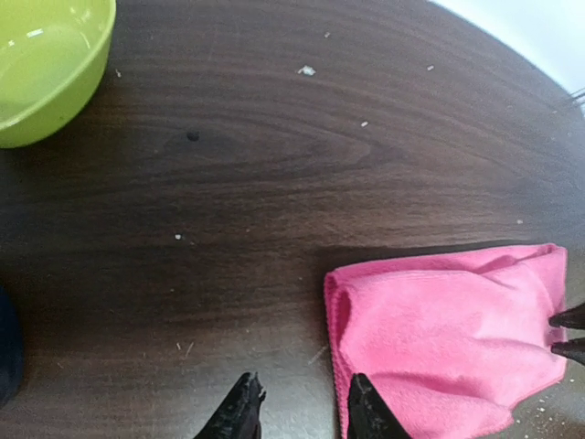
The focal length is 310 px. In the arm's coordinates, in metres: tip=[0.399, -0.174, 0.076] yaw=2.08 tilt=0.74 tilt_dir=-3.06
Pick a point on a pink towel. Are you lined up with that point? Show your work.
Pink towel: pixel (450, 334)
Spot straight below the gripper: (259, 355)
Offset right in the picture ≈ 0.125 m
Offset up in the picture ≈ 0.005 m
Picture right, in the arm's axes = (cos(yaw), sin(yaw)) = (cos(2.08), sin(2.08)) = (-0.487, 0.873)
Picture up, in the arm's axes = (-sin(yaw), cos(yaw)) = (-0.873, -0.487)
Move = offset right · picture right + offset up · picture up = 0.125 · (-0.487, 0.873) + 0.005 · (-0.873, -0.487) = (-0.065, 0.107) m
New position = tip + move = (0.399, -0.174) + (-0.065, 0.107) = (0.334, -0.067) m
Distance to move = √((-0.065)² + 0.107²) = 0.125 m
Lined up (within 0.02 m)? 0.125 ≥ 0.02, so no
